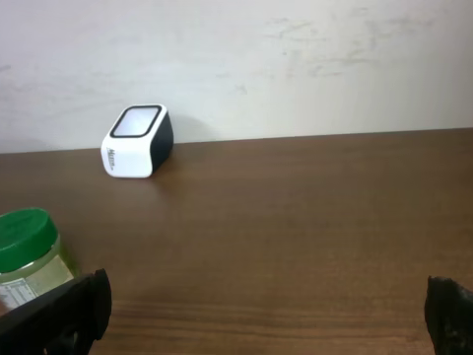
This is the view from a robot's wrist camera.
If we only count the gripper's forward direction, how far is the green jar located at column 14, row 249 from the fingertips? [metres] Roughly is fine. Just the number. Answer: 0.14
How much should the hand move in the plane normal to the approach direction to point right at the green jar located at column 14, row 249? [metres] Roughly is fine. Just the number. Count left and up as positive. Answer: [+0.21, -0.10]
